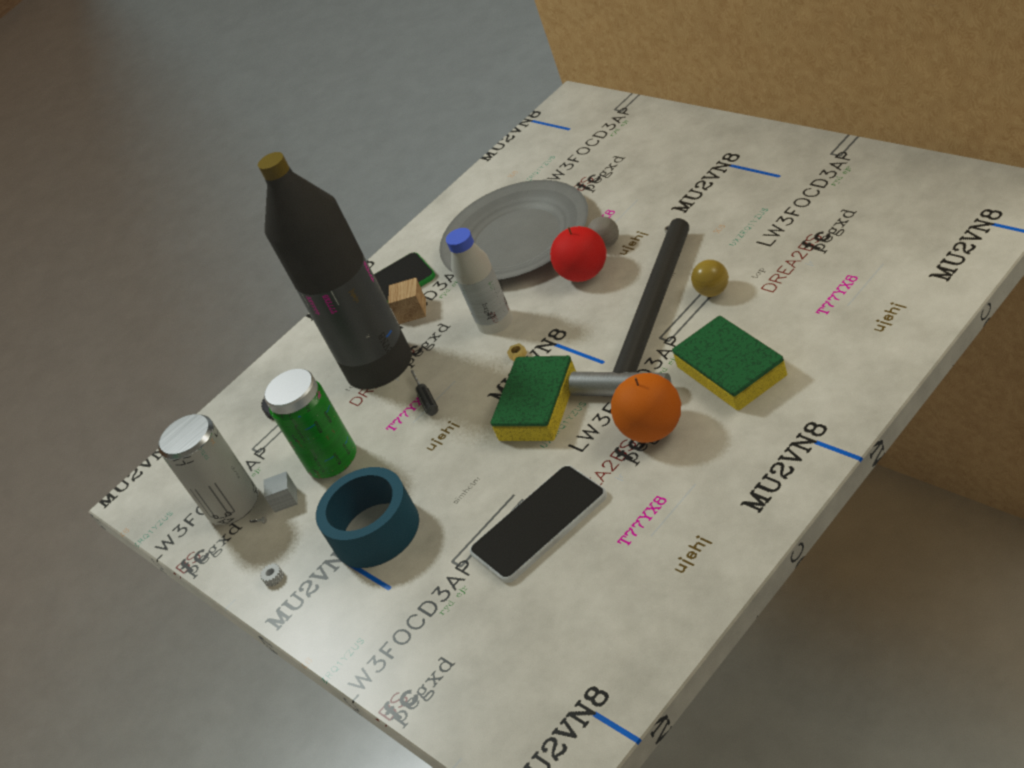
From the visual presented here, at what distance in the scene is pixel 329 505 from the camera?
1.390m

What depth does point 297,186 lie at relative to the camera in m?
1.419

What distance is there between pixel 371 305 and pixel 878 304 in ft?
1.866

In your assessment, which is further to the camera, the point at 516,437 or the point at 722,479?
the point at 516,437

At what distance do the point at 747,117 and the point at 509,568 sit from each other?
2.508ft

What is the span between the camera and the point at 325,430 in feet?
4.731

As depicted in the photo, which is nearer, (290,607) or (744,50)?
(290,607)

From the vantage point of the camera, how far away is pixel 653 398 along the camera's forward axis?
1324 millimetres

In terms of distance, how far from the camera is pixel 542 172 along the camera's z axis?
1799 millimetres

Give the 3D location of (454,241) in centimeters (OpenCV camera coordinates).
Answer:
(-6.6, -16.4, 150.3)

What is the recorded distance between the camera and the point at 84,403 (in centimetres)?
293.4

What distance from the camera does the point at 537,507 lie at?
1.342 metres

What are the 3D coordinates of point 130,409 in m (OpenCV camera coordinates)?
(-0.837, 0.056, 2.862)

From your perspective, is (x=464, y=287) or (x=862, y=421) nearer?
(x=862, y=421)

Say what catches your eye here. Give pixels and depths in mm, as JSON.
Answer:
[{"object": "plate", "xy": [519, 224], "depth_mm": 1720}, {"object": "jar", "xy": [310, 423], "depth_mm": 1426}]

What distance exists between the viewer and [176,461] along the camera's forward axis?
1412 mm

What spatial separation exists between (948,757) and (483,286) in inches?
34.55

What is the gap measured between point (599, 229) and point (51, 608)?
145.5cm
